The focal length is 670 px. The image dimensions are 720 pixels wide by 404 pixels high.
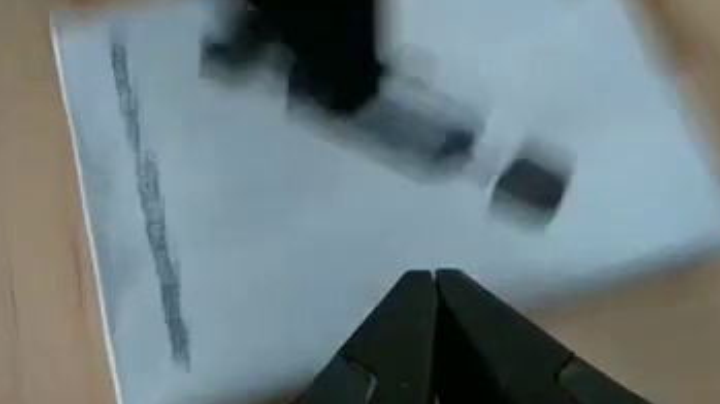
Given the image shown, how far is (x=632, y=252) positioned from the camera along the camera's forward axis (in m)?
0.130

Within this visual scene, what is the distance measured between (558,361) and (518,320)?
0.043ft

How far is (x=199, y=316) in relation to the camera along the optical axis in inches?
5.21

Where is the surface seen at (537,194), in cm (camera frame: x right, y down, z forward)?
(3.6, -0.2, 13.4)

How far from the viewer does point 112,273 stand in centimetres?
13.6

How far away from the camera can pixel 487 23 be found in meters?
0.149

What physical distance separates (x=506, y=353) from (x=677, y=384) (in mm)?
71

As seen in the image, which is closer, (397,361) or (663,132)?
(397,361)

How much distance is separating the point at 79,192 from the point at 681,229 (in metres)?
0.125

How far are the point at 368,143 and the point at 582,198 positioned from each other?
1.79 inches

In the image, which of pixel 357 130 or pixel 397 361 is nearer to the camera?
pixel 397 361

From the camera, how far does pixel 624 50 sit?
145 millimetres

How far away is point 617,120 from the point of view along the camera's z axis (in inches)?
5.47

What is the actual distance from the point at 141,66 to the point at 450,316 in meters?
0.100

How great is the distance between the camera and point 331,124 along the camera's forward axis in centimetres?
14.4

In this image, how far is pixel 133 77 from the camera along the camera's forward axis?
0.494 feet

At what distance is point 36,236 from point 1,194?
0.043 feet

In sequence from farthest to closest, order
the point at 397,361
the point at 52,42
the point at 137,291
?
1. the point at 52,42
2. the point at 137,291
3. the point at 397,361

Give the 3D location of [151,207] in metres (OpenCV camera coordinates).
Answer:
(-0.043, 0.001, 0.140)

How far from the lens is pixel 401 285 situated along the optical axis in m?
0.098

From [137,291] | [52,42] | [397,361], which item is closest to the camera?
[397,361]

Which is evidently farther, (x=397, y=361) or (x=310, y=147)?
(x=310, y=147)

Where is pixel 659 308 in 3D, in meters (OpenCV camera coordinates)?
(0.059, 0.021, 0.131)
